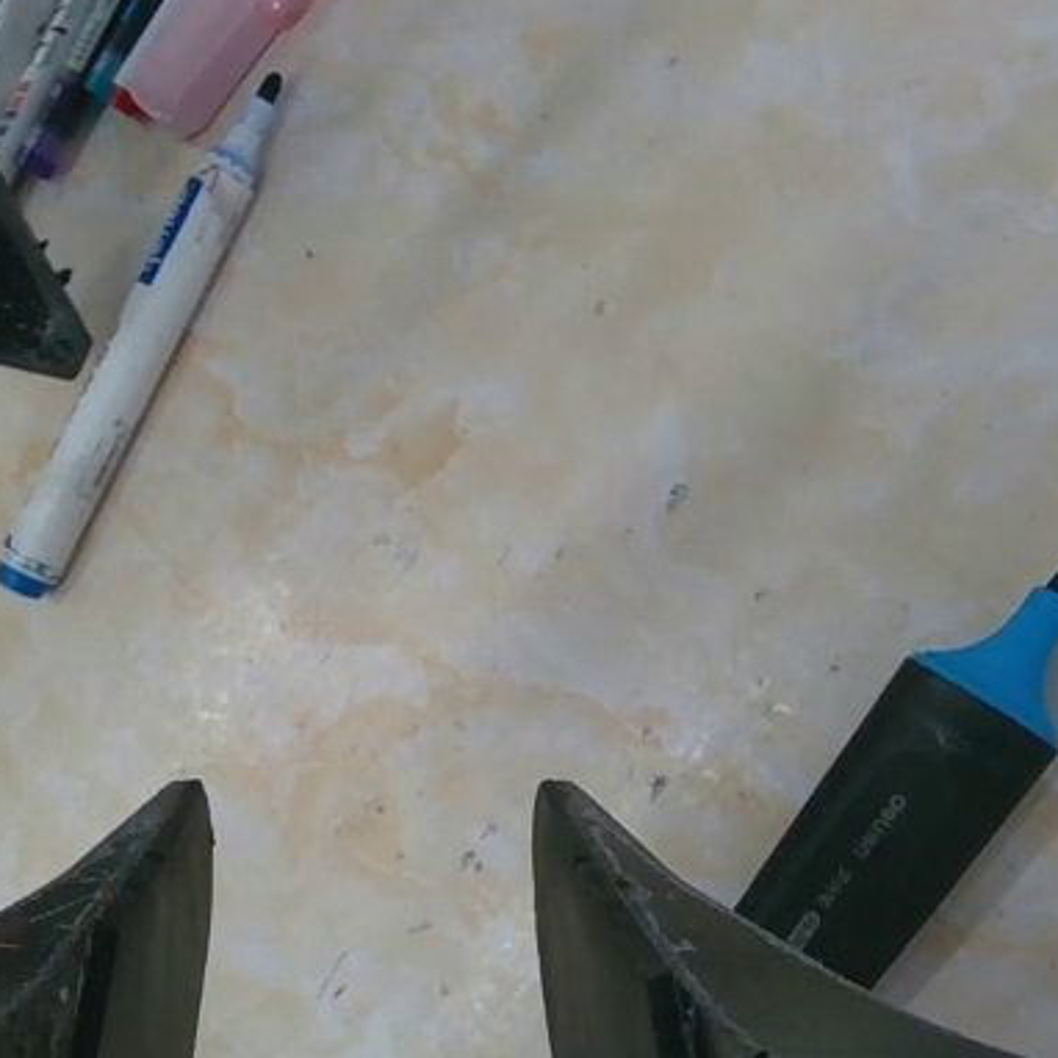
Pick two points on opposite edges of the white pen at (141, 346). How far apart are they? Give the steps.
Physical span ≈ 14.1 cm
Opposite edges: (18, 594), (276, 76)
Span in the image = √((276 − 18)² + (594 − 76)²) = 579 px
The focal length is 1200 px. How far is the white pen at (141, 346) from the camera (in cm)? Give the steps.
Distance = focal length × physical span ÷ span in the image = 1200 × 14.1 ÷ 579 = 29.2 cm
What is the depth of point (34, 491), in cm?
29.8
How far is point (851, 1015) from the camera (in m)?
0.08
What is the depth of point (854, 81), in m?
0.23
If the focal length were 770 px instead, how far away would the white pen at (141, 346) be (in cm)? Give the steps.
Distance = focal length × physical span ÷ span in the image = 770 × 14.1 ÷ 579 = 18.8 cm
